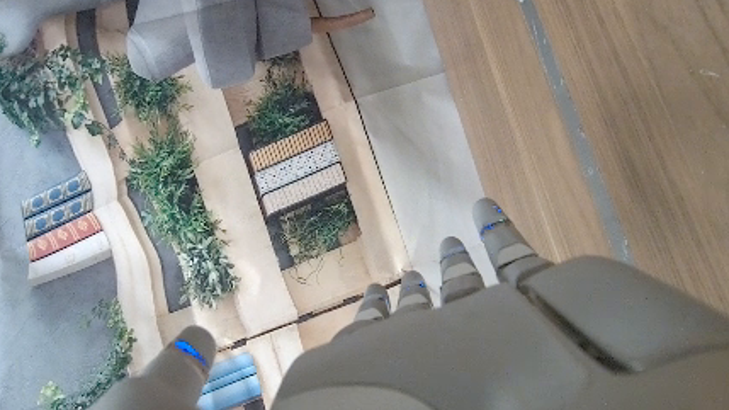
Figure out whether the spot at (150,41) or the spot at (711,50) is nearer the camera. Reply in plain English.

Looks like the spot at (711,50).

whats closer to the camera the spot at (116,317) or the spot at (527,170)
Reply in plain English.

Going with the spot at (527,170).

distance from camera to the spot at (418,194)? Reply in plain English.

Maybe 532 mm.

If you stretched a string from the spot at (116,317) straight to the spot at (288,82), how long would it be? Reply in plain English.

Somewhere around 414 mm.

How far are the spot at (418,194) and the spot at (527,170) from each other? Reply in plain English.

Estimated: 189 mm.

